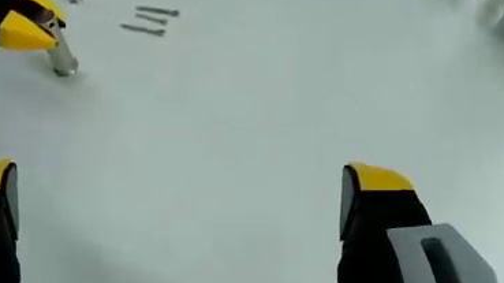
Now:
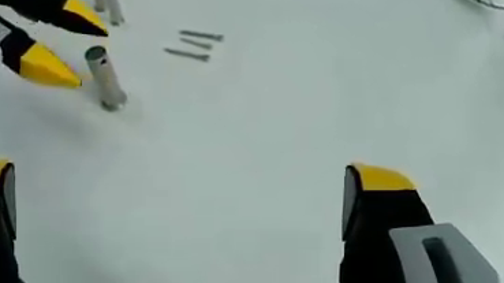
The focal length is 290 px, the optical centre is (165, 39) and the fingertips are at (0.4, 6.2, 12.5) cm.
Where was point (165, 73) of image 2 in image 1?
[122, 49]
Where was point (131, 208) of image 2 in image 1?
[93, 182]
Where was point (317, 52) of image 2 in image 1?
[276, 28]
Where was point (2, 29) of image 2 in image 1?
out of view
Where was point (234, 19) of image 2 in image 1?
out of view
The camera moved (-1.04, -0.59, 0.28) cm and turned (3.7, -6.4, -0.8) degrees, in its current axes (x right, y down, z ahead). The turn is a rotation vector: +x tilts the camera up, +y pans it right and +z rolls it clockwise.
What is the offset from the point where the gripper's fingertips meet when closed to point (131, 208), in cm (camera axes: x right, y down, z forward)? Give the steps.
Match in image 1: (93, 182)
Lens distortion: too large to triangulate
Depth: about 18.8 cm
Right of the camera: about -2.5 cm
Down from the camera: about 12.5 cm
Offset = (right, down, depth) - fingertips = (-2.5, 12.5, 18.8) - (0.4, 6.2, 12.5) = (-2.9, 6.3, 6.3) cm
Would the fingertips close on that exact spot? no
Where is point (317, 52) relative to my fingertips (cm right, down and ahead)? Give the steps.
Match in image 1: (276, 28)
Lens distortion: too large to triangulate
Depth: about 28.9 cm
Right of the camera: about 16.8 cm
Down from the camera: about 1.4 cm
Offset = (right, down, depth) - fingertips = (16.8, 1.4, 28.9) - (0.4, 6.2, 12.5) = (16.4, -4.8, 16.4) cm
Would the fingertips close on that exact spot? no
